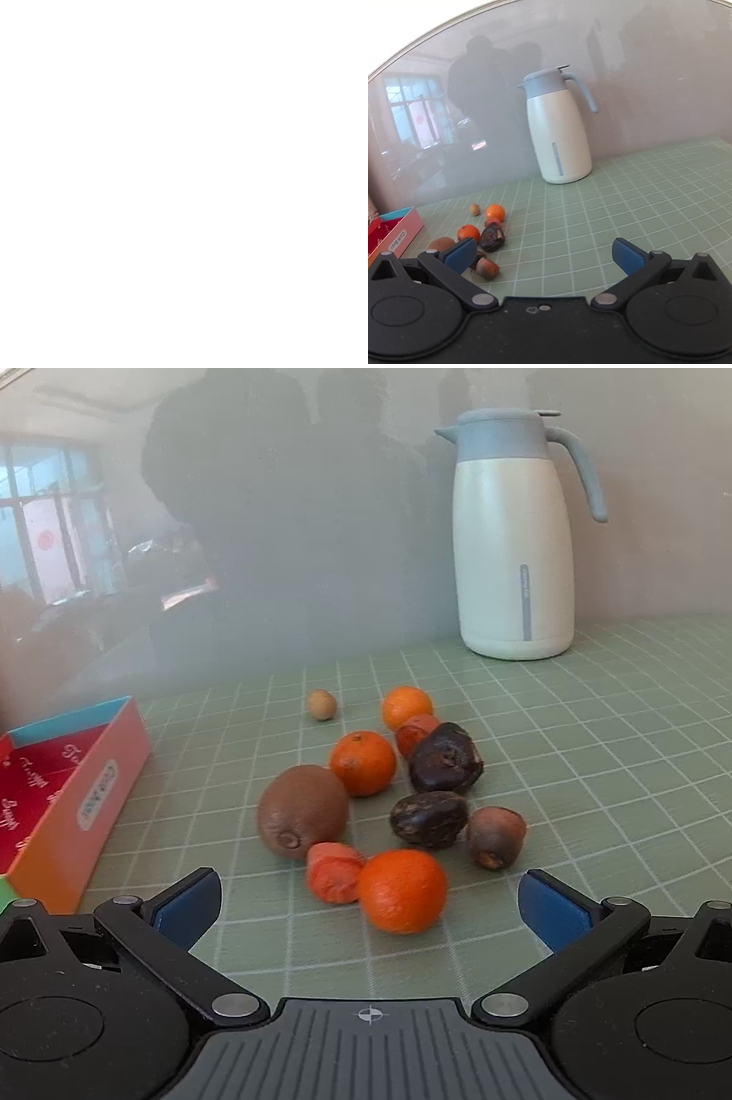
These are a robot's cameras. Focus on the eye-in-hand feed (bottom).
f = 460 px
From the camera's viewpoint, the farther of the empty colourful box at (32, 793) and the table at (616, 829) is the empty colourful box.
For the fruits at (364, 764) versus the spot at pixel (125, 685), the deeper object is the spot at pixel (125, 685).
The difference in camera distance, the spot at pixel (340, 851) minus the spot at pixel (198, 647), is -0.34 meters.
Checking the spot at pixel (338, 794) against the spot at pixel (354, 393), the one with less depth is the spot at pixel (338, 794).
